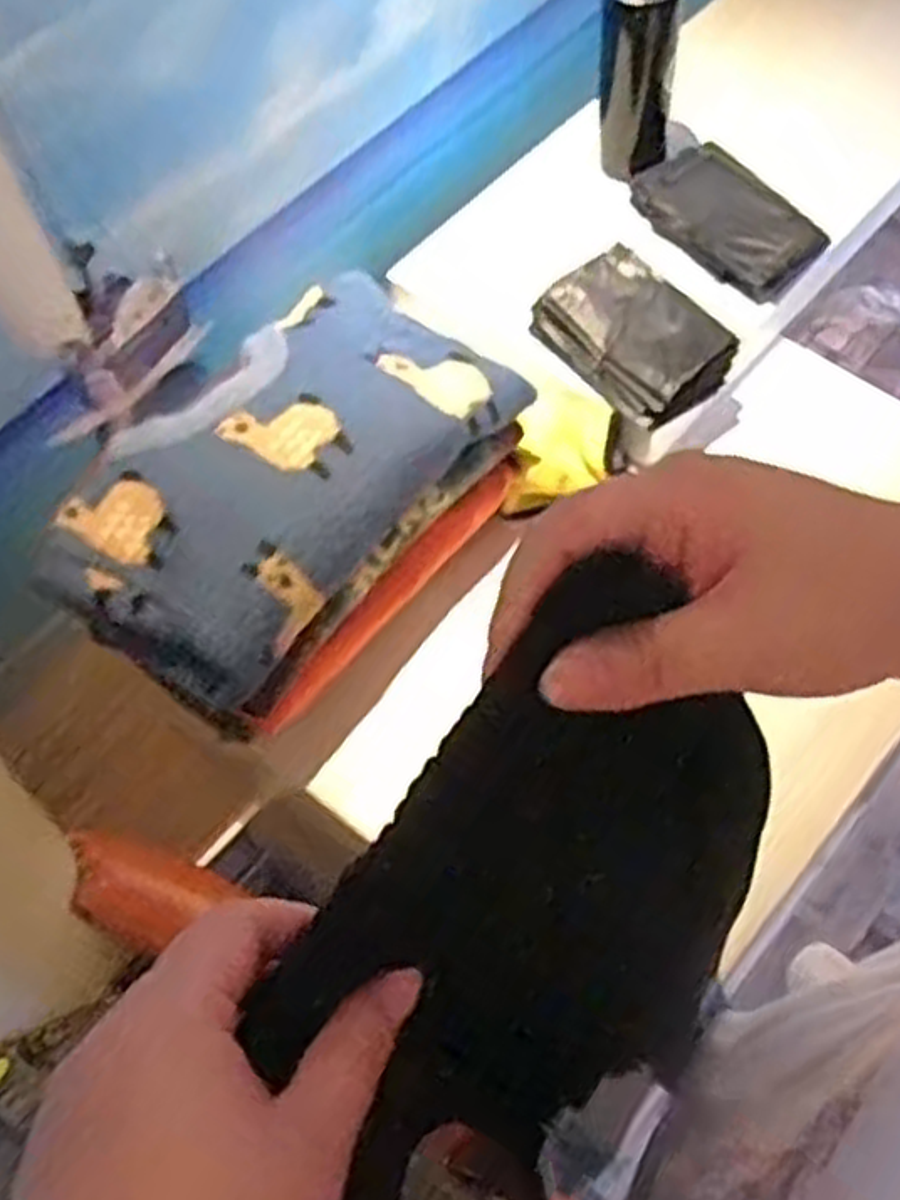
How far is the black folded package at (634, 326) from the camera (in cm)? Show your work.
Endpoints: (558, 279), (705, 400)
Real size ≈ 16.6 cm
Size in pixels = √((705 − 558)² + (400 − 279)²) = 190 px
Focal length ≈ 1130 px
Depth = focal length × real size / size in pixels = 1130 × 16.6 / 190 = 98.7 cm
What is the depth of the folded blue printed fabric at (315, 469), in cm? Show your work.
Endpoints: (109, 646), (427, 327)
Real size ≈ 32.9 cm
Size in pixels = √((427 − 109)² + (646 − 327)²) = 450 px
Depth = focal length × real size / size in pixels = 1130 × 32.9 / 450 = 82.6 cm
